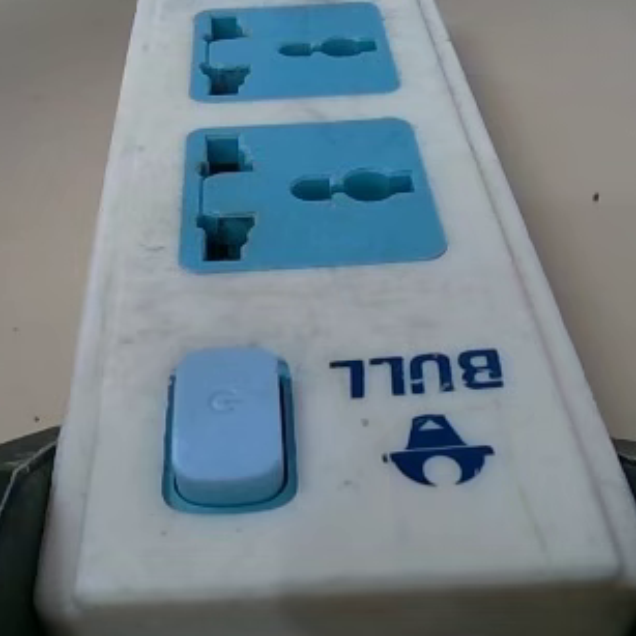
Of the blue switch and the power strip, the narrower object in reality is the blue switch.
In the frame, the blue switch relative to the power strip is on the left.
